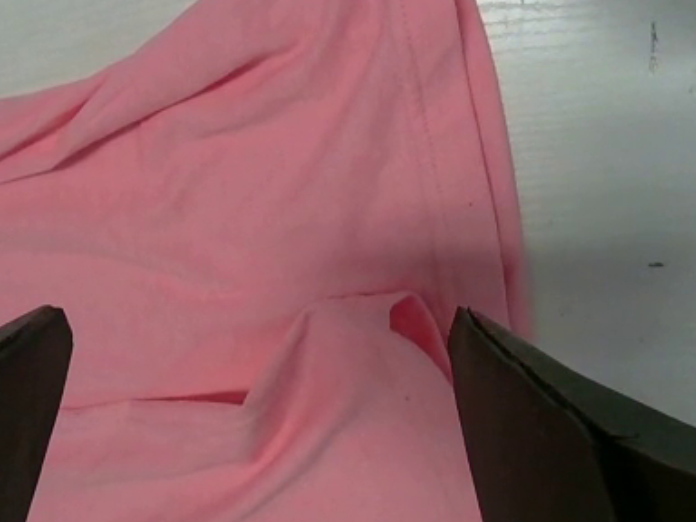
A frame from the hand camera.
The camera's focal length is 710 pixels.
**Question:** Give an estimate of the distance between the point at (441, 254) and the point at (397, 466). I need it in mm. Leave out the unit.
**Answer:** 90

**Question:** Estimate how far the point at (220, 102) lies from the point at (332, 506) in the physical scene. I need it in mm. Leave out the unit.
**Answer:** 173

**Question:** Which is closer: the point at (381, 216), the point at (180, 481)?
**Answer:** point at (381, 216)

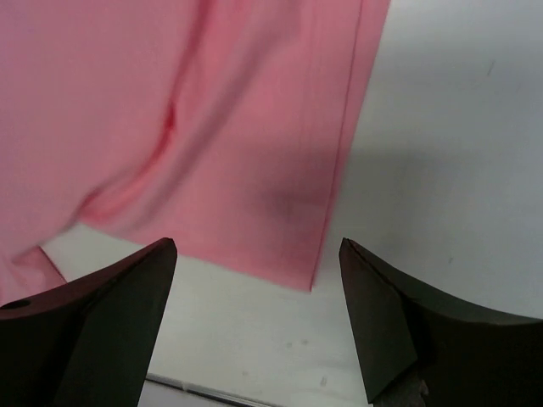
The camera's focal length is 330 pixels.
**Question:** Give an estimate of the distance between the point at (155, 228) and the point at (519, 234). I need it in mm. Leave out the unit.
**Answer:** 242

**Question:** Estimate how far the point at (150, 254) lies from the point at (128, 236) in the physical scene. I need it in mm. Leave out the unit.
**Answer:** 165

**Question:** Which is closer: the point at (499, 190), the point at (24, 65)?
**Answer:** point at (499, 190)

